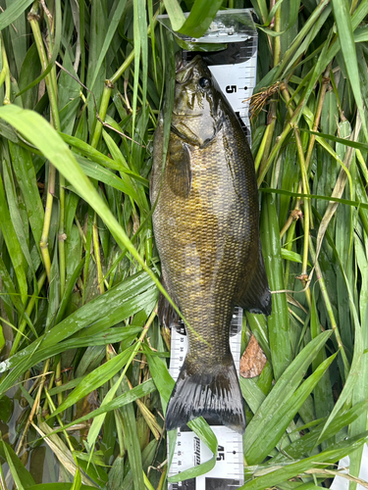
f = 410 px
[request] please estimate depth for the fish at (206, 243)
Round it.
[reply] 43 centimeters.
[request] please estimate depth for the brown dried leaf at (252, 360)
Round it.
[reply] 48 centimeters.
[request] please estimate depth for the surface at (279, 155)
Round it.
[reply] 47 centimeters.
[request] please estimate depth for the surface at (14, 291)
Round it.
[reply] 45 centimeters.
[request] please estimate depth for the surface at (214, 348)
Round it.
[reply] 45 centimeters.
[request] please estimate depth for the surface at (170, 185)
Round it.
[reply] 43 centimeters.
